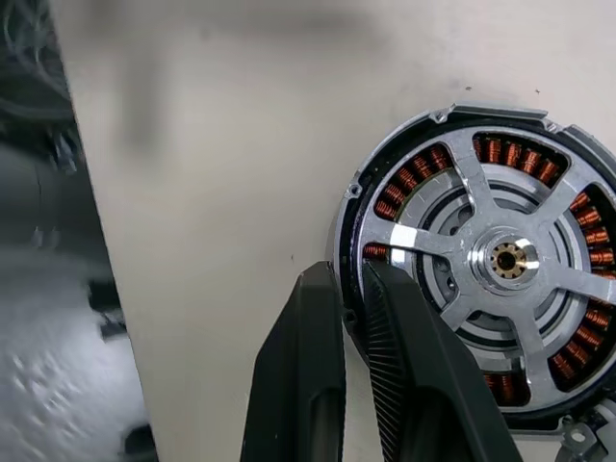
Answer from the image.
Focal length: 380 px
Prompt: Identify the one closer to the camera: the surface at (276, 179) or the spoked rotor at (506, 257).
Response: That would be the spoked rotor at (506, 257).

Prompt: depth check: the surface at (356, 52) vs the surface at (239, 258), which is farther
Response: I think the surface at (356, 52).

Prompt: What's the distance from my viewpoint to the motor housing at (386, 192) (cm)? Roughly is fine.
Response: 11cm, roughly.

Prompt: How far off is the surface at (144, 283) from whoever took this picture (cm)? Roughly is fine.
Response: The surface at (144, 283) sits about 12cm away.

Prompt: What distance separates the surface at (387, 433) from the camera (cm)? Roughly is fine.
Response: Roughly 7cm from the viewpoint.

